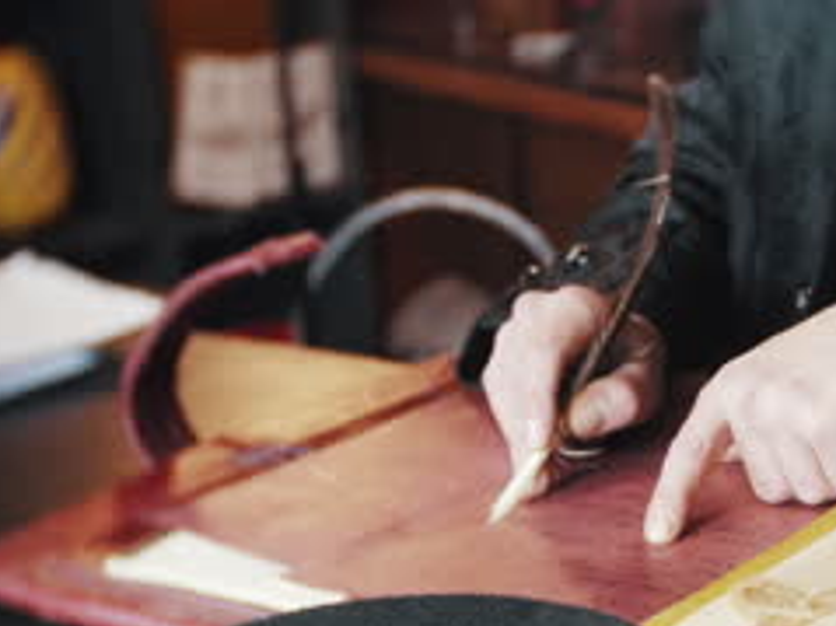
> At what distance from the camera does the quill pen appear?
Its depth is about 4.2 feet.
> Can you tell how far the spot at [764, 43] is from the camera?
Around 4.8 feet.
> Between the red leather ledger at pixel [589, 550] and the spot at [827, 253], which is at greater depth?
the spot at [827, 253]
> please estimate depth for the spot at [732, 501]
Roughly 4.2 feet.
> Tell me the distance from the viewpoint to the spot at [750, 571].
Looks like 4.0 feet.
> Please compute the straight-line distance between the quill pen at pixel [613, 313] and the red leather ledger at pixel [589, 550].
Best guess: 0.4 feet.
